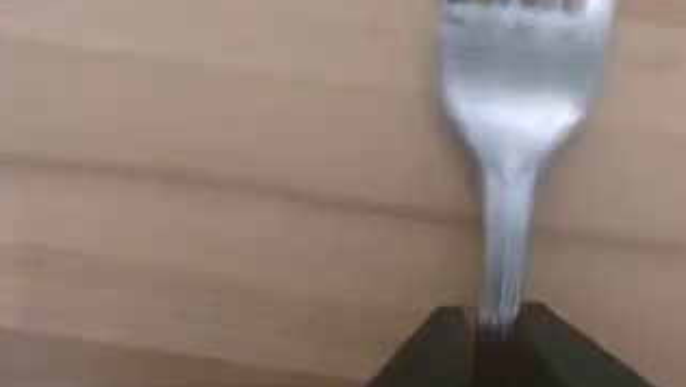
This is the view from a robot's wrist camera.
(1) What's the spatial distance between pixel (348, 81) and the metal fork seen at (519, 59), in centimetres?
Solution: Approximately 2.6 centimetres.
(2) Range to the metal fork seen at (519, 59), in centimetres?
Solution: I'd say 10.4 centimetres.
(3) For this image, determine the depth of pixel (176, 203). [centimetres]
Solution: Maybe 10.9 centimetres.
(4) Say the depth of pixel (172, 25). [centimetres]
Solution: About 11.2 centimetres.
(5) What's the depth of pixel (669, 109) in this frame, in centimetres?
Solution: It's about 10.2 centimetres away.
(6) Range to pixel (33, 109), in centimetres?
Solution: It's about 11.3 centimetres away.
